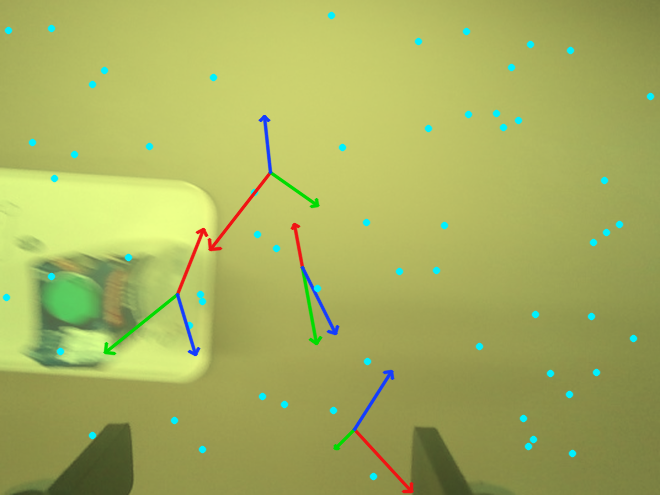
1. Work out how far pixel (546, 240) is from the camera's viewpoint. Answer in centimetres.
53.2
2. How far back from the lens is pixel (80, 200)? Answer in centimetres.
50.4
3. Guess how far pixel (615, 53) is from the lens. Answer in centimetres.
52.0
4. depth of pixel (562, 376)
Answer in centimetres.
54.5
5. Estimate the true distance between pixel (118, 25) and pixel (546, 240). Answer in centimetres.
51.2
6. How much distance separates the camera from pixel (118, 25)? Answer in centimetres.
49.5
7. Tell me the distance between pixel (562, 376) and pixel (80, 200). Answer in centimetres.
57.0
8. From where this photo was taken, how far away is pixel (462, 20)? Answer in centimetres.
51.1
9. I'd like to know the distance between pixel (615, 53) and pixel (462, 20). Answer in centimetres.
16.6
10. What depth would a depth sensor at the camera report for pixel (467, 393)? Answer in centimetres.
54.2
